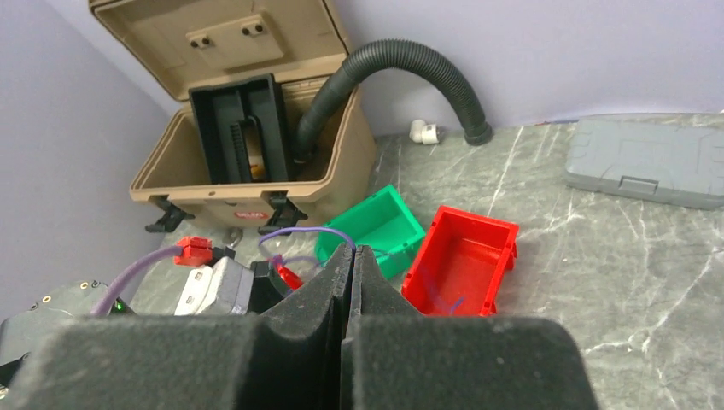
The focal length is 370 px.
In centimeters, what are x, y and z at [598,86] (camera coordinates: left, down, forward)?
(-38.1, -19.3, 60.8)

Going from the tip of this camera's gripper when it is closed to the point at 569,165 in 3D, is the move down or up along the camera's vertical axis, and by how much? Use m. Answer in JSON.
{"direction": "up", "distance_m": 0.078}

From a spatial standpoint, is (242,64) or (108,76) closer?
(242,64)

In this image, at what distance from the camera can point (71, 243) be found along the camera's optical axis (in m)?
0.725

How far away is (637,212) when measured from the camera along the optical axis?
54.5 cm

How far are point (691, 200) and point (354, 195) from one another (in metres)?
0.496

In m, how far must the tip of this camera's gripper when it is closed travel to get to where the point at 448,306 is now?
0.455

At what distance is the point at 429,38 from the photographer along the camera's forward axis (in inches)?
23.74

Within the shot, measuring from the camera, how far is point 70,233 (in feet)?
2.374

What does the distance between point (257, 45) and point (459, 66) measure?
1.190 feet

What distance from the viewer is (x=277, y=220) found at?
1.929 ft

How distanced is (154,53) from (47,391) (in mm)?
883

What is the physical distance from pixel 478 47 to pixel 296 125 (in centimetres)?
36.3

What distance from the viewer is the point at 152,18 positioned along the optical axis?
67.0cm

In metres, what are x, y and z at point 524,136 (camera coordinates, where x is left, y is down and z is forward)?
(-0.289, -0.124, 0.685)

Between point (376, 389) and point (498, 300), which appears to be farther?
point (498, 300)

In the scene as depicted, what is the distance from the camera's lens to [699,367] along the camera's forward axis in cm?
42.9

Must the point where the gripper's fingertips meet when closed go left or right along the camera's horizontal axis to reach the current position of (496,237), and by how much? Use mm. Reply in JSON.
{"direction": "right", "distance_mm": 197}

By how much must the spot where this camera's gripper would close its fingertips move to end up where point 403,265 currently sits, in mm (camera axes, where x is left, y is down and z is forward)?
(-62, 81, 450)

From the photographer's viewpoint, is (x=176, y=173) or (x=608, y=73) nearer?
(x=608, y=73)

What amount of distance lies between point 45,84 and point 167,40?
24.0 centimetres

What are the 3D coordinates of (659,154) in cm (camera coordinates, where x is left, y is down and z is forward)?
(-42.2, -7.1, 53.1)

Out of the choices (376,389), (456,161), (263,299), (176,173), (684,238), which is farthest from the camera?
(176,173)

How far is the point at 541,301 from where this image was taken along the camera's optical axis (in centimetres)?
52.5

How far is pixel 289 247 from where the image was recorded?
0.731 m

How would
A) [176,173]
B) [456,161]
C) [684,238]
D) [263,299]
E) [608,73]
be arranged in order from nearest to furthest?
[263,299] < [684,238] < [608,73] < [456,161] < [176,173]

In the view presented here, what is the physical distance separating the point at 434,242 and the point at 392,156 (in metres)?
0.261
